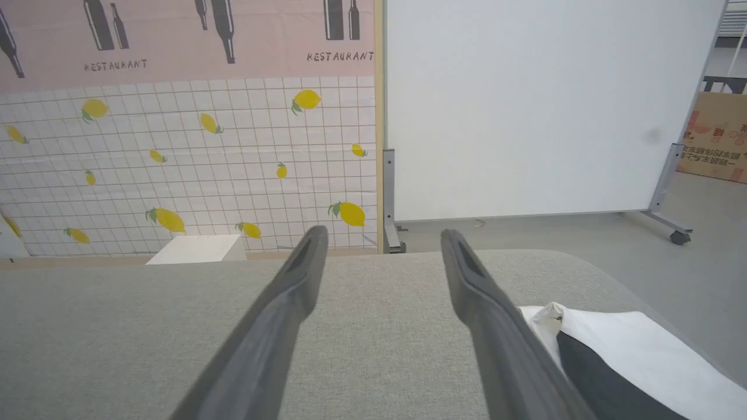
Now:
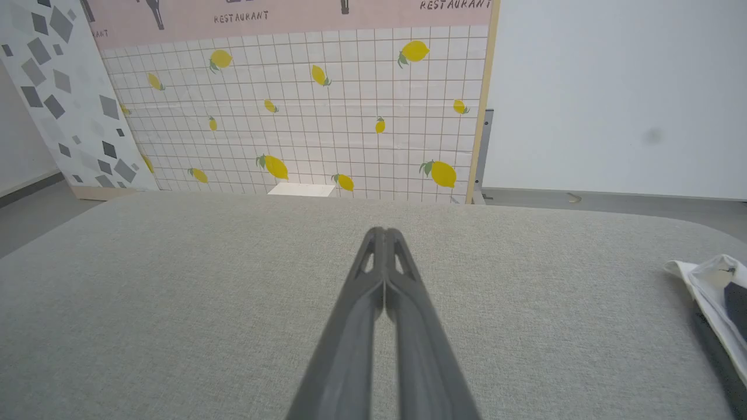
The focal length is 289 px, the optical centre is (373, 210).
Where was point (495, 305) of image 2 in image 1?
[345, 389]
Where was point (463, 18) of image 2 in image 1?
[349, 69]
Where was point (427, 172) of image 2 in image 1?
[336, 214]
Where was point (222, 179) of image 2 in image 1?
[107, 238]
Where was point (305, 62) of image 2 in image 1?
[193, 110]
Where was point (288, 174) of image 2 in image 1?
[185, 227]
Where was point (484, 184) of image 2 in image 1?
[396, 218]
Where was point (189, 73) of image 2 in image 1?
[58, 124]
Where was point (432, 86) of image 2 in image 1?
[329, 132]
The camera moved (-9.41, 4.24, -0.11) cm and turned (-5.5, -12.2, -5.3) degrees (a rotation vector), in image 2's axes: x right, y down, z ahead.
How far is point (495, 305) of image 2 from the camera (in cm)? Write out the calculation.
Match in image 1: (345, 389)
Lens distortion: small
Corrected for the turn = (345, 389) rotated by (5.5, 12.2, 5.3) degrees = (392, 352)
Shift in x = 392 − 495 = -103 px
Pixels from centre = 392 − 373 = 19 px
Depth = (focal length × move right − pixels from centre × move ahead) ÷ shift = (289 × (-9.41) − 19 × (-0.11)) ÷ (-103) = (-2719.49 − (-2.09)) ÷ (-103) = -2717.4 ÷ (-103) = 26.4 cm
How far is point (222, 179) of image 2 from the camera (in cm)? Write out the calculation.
Match in image 1: (107, 238)
Lens distortion: too large to triangulate
Depth ≈ 112.7 cm
